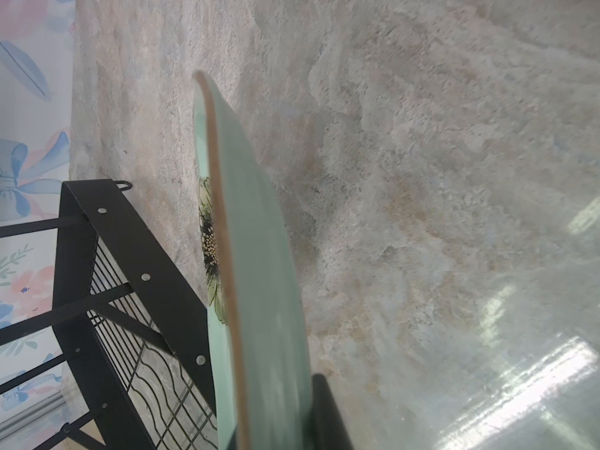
Question: Point <98, 148> is how far from the camera? [cm] No need to be exact.
Answer: Roughly 40 centimetres from the viewpoint.

Question: Point <26, 271> or point <527, 155>, farther from camera?
Answer: Point <26, 271> is the farther one.

Question: Point <572, 12> from point <98, 148>, distance? [cm] No need to be exact.
Answer: It's about 49 centimetres.

Question: For point <572, 12> and point <89, 163>, which is farther from the camera?
Answer: The farther one is point <89, 163>.

Question: How far is point <495, 283> from me, looking through this camera? [cm] No need to be exact.
Answer: I'd say 17 centimetres.

Question: From point <428, 28>, how far is point <89, 163>? [cm] No need to be exact.
Answer: Straight line: 47 centimetres.

Question: If I'm looking through this camera, how far away is point <428, 28>? [cm] No need to be exact.
Answer: About 16 centimetres from the camera.

